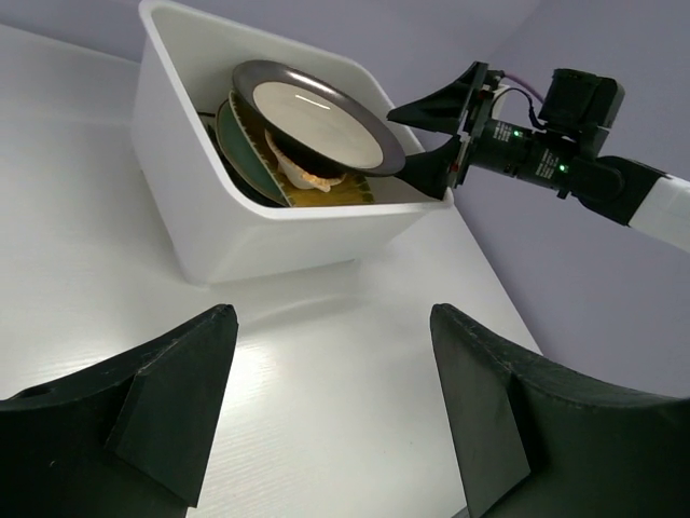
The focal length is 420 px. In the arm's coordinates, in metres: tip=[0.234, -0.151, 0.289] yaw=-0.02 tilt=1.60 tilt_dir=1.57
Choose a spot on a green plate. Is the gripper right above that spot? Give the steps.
Green plate: pixel (243, 151)
Spot straight below the gripper: (139, 487)
Offset right in the image ≈ -0.011 m (measured in the arm's xy plane; from this camera angle, the point appears right of the landing spot)
Offset up in the image ≈ 0.310 m
Image right, in the arm's axes = (cos(yaw), sin(yaw)) = (cos(-0.02), sin(-0.02)) = (1.000, -0.020)
Image up, in the arm's axes = (-sin(yaw), cos(yaw)) = (0.020, 1.000)
Move = offset right × image right + offset up × image up = -0.011 × (1.000, -0.020) + 0.310 × (0.020, 1.000) = (-0.005, 0.310) m
Target = tip + move = (0.234, -0.151) + (-0.005, 0.310) = (0.229, 0.159) m
Length of the move = √((-0.005)² + 0.310²) = 0.310 m
Lined up (within 0.02 m)? 0.310 ≥ 0.02, so no
